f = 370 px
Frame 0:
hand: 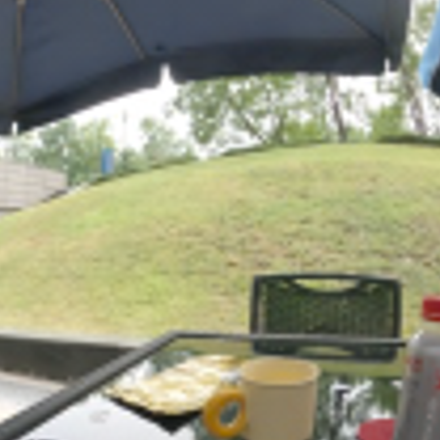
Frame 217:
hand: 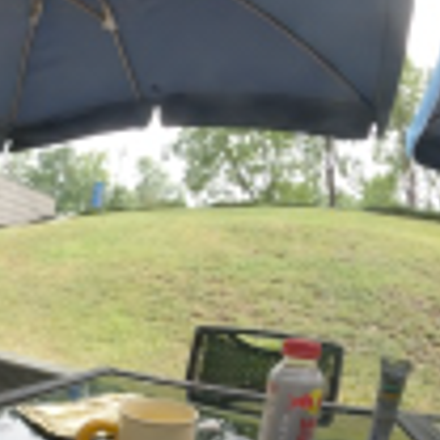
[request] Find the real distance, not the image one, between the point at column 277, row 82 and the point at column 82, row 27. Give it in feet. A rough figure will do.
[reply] 4 feet.
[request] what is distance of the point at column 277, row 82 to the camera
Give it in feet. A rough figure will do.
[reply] 6 feet.
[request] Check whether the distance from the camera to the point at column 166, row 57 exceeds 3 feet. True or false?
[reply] True.
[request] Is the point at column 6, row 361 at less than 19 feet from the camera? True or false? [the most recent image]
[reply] True.
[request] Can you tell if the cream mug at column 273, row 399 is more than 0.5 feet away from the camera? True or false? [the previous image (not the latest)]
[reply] True.
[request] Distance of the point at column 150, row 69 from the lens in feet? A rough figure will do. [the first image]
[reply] 7 feet.
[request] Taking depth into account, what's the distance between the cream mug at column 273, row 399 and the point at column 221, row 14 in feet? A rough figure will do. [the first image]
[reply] 6 feet.
